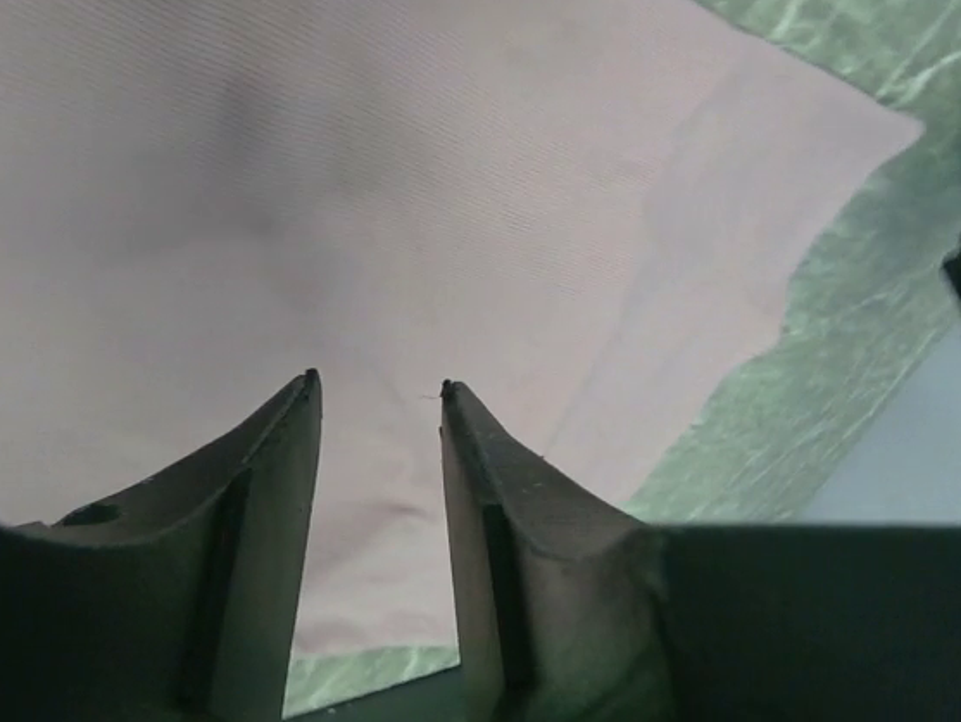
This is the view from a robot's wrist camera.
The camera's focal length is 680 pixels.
1. How far are the gripper fingertips from the ribbed fabric near (395, 142), in millimetres? Spell it out.
ninety millimetres
